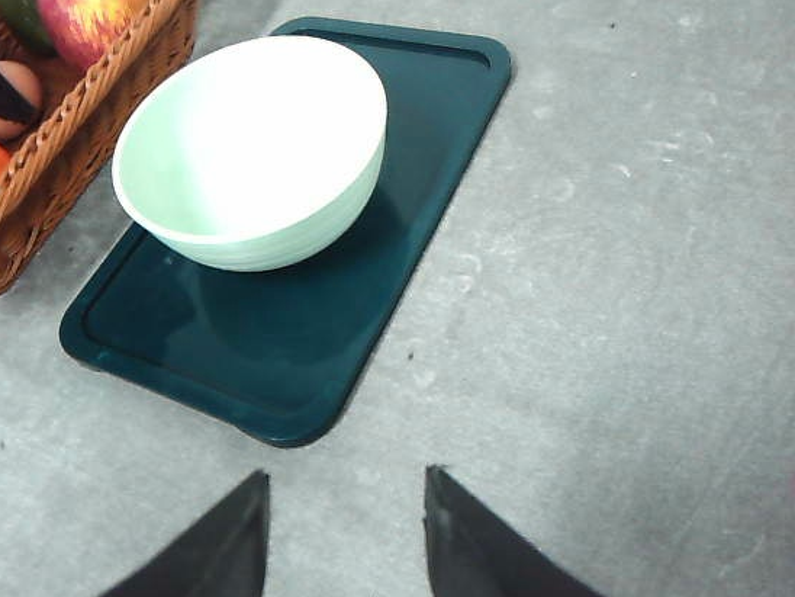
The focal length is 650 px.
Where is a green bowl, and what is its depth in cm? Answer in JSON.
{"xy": [250, 145], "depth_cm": 36.3}
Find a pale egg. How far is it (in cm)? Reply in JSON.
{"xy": [22, 84], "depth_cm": 40.4}
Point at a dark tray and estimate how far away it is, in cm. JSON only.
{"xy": [305, 347], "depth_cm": 31.3}
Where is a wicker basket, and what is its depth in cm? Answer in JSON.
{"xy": [84, 130], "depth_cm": 38.0}
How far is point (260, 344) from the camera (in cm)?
31.9
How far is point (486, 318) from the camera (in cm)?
30.5
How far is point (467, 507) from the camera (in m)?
0.106
